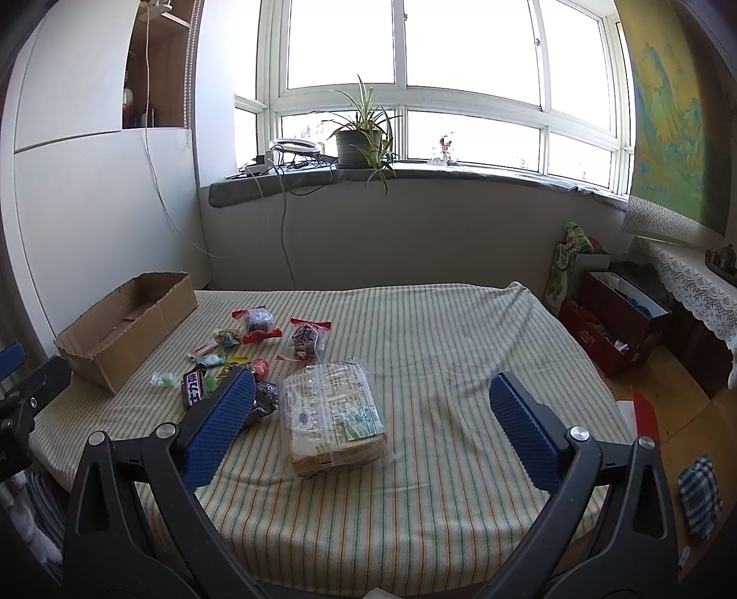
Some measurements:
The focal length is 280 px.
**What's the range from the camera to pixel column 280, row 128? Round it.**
131 cm.

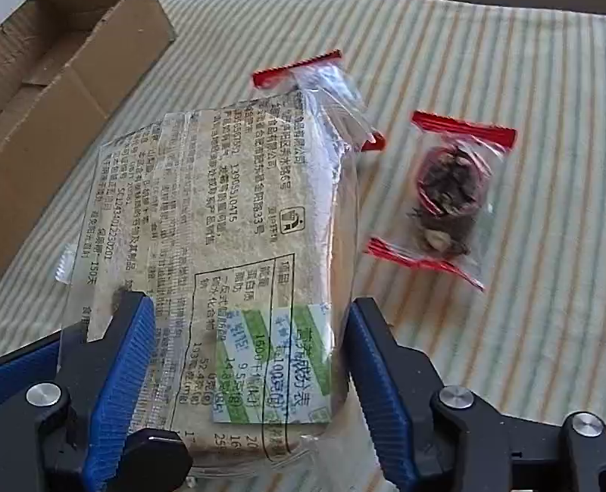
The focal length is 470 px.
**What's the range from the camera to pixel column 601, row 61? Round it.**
23 cm.

